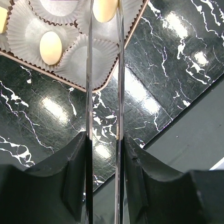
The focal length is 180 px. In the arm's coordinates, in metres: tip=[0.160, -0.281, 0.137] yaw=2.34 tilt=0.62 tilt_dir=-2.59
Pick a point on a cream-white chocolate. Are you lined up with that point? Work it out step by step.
Cream-white chocolate: pixel (106, 7)
Where the gripper would land if lowered straight down: (93, 105)
Error right in the picture: about 0.003 m
Error up in the picture: about 0.104 m
Picture right, in the arm's axes = (cos(yaw), sin(yaw)) = (cos(2.34), sin(2.34)) = (-0.696, 0.718)
Picture up, in the arm's axes = (-sin(yaw), cos(yaw)) = (-0.718, -0.696)
Move = error right * picture right + error up * picture up = 0.003 * (-0.696, 0.718) + 0.104 * (-0.718, -0.696) = (-0.077, -0.070) m
New position = tip + move = (0.160, -0.281) + (-0.077, -0.070) = (0.083, -0.351) m
Distance to move = sqrt((-0.077)^2 + (-0.070)^2) = 0.104 m
Lined up (within 0.02 m)? 0.104 >= 0.02, so no
